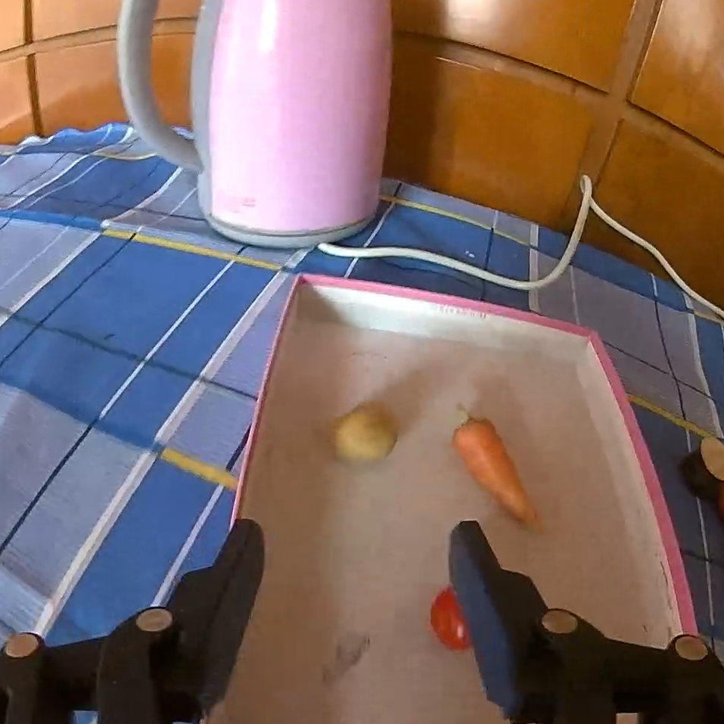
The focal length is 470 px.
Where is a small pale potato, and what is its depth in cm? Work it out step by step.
Position in the image: (364, 435)
Edges: (333, 431), (396, 431)
Size in the image = 396 - 333 = 63 px
Actual size ≈ 2.8 cm
Depth = focal length * actual size / size in the image = 470 * 2.8 / 63 = 20.9 cm
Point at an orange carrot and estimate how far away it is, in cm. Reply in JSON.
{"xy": [477, 442], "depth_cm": 20.2}
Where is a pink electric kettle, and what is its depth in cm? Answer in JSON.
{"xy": [292, 42], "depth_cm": 21.4}
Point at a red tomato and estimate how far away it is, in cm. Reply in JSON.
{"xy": [448, 619], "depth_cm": 14.8}
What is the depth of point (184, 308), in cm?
26.7
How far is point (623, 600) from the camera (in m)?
0.176
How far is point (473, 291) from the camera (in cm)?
31.7
